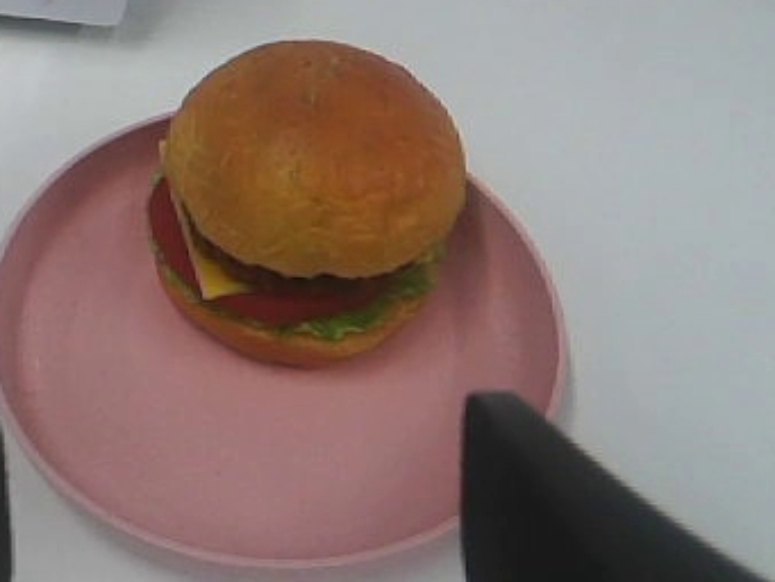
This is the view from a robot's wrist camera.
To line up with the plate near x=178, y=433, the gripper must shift left.
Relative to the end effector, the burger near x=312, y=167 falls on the right.
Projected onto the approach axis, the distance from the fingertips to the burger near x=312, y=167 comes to 24.4 centimetres.
